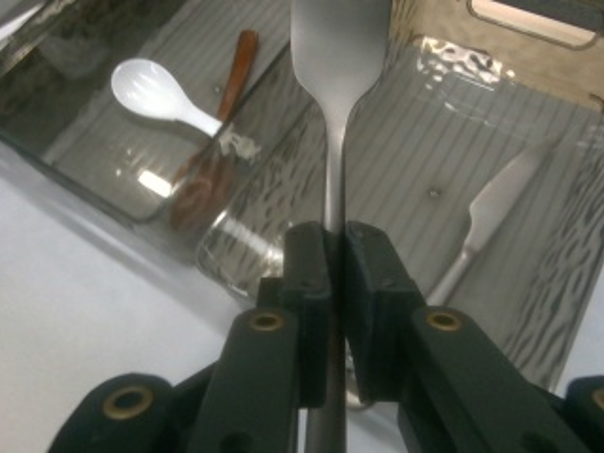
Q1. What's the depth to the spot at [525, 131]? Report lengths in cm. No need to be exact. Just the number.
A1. 29

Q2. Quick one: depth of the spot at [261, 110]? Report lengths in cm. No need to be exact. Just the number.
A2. 24

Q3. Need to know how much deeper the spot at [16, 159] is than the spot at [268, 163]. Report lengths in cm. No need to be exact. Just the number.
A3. 11

